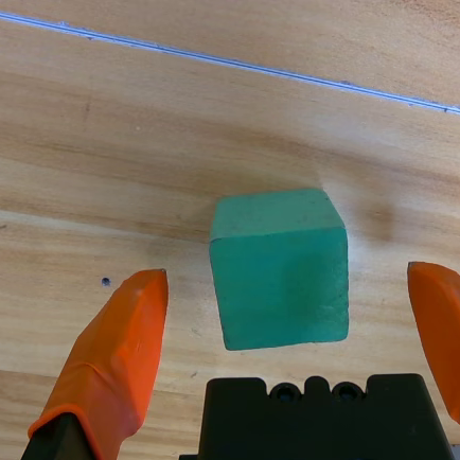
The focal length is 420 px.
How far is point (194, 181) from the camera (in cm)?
15.3
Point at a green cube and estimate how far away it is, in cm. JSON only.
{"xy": [279, 260], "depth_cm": 12.2}
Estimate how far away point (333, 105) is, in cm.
14.2
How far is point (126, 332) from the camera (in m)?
0.10
